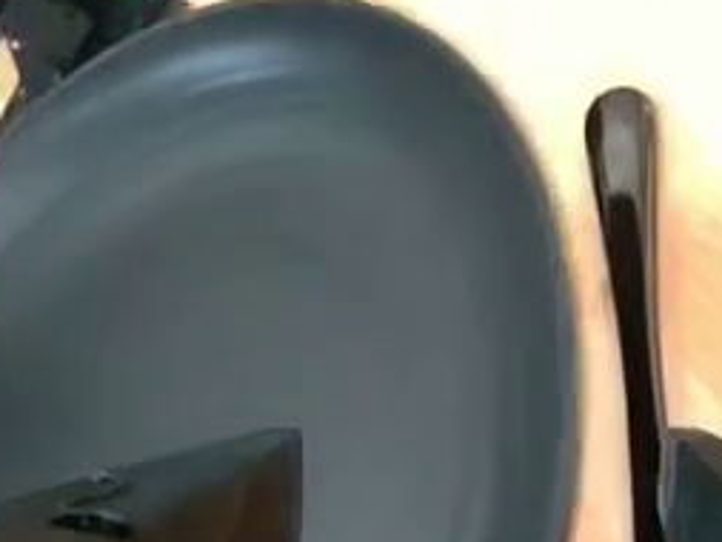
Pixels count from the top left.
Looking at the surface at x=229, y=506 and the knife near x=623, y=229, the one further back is the knife near x=623, y=229.
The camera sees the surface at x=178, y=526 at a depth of 7.5 centimeters.
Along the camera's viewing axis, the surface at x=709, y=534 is 9.1 centimeters out.
